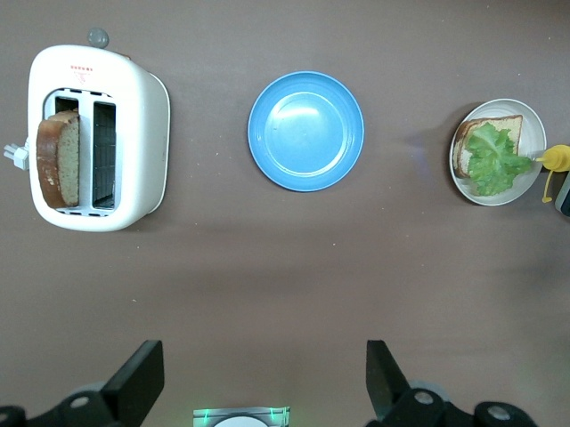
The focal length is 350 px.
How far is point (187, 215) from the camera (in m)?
0.606
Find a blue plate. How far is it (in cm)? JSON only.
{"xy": [305, 129], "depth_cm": 59.7}
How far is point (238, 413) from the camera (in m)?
0.705
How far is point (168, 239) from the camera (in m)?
0.610
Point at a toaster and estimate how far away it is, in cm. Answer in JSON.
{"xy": [121, 102], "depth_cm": 40.9}
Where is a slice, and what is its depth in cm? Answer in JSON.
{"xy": [58, 132], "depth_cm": 36.1}
